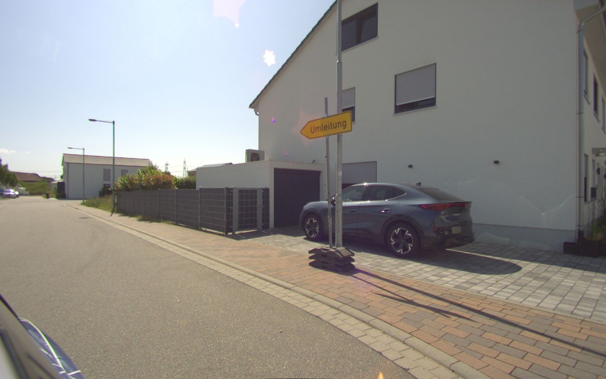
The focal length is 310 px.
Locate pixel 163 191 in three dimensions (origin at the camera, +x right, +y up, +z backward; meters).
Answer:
(-6.42, -0.14, -14.97)

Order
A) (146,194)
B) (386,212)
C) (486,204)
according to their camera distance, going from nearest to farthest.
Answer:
1. (386,212)
2. (486,204)
3. (146,194)

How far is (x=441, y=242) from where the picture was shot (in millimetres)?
6077

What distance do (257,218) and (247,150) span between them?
5272 mm

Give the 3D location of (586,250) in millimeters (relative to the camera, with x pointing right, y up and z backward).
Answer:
(6391, -1334, -6973)

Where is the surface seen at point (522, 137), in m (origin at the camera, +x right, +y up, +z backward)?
(5.76, 1.27, -8.09)

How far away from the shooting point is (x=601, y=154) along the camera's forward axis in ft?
33.7

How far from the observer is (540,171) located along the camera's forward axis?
25.6ft

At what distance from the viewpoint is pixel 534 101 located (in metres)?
7.93

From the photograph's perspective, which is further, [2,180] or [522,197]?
[2,180]

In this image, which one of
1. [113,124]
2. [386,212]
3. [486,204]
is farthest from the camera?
[113,124]

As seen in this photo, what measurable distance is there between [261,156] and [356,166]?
534 centimetres

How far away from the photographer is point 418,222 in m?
6.28

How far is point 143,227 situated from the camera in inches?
501

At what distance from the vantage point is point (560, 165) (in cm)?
752

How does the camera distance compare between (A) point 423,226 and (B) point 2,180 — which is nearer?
(A) point 423,226

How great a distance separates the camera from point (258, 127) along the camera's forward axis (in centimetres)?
1669

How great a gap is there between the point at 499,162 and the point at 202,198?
9.38 m

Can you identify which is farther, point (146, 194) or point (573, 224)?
point (146, 194)

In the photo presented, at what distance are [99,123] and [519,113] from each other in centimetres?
2479

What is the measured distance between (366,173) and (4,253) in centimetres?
1073

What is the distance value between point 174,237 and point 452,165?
28.7 feet

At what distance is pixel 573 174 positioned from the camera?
7.36 metres
